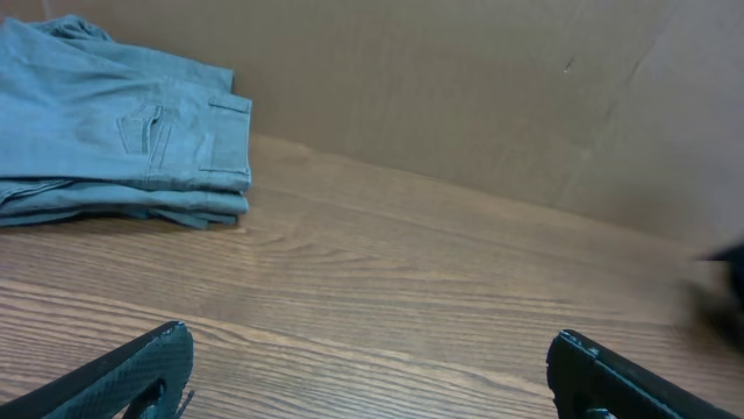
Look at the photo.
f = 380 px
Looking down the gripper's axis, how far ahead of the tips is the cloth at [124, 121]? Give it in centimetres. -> 31.1 centimetres
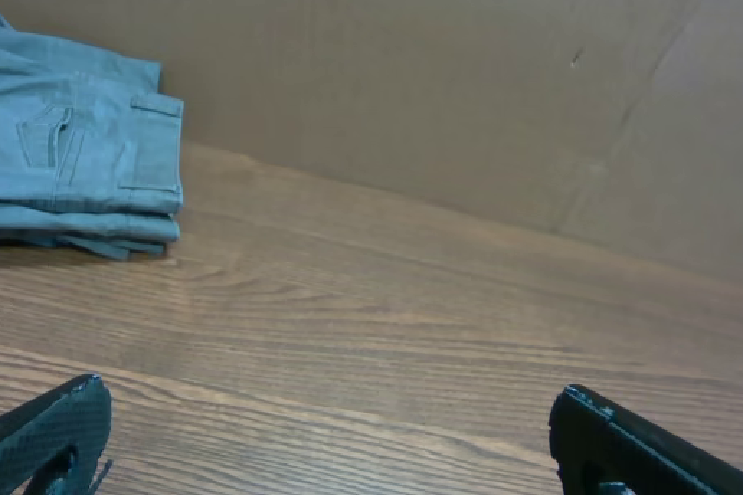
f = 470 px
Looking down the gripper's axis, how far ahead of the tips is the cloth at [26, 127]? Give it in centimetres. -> 31.2 centimetres
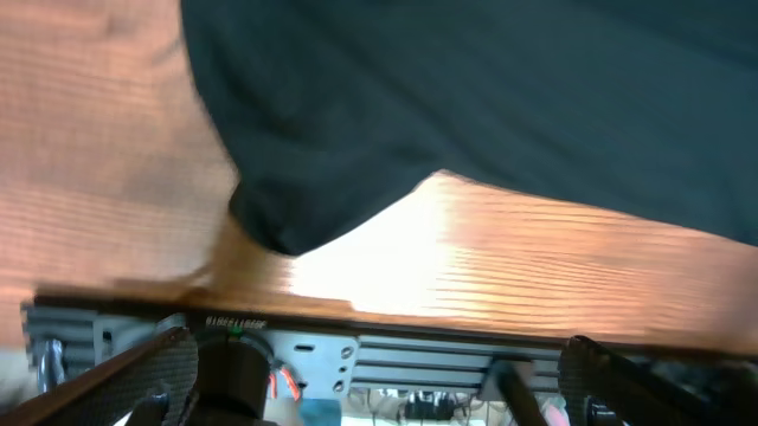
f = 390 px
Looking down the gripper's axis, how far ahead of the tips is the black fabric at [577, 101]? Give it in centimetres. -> 22.8 centimetres
